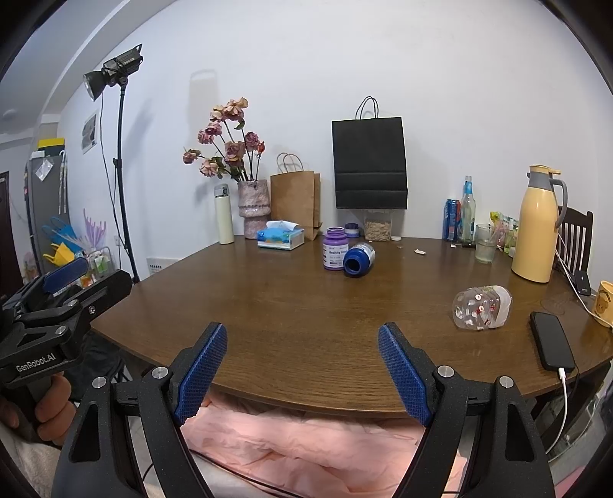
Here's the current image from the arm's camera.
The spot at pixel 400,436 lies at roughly 21 centimeters from the camera.
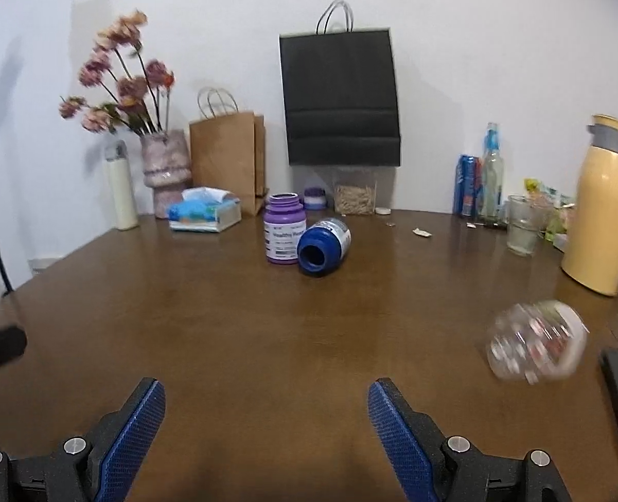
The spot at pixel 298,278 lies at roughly 43 centimeters from the camera.
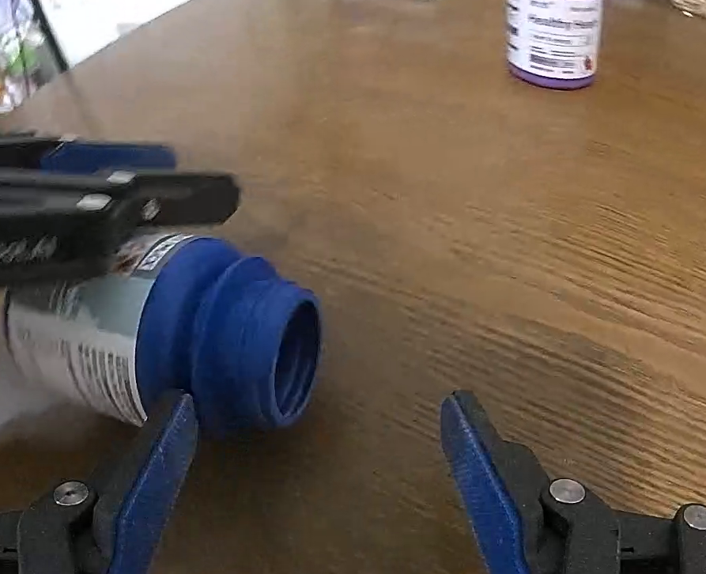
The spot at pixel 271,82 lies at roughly 32 centimeters from the camera.
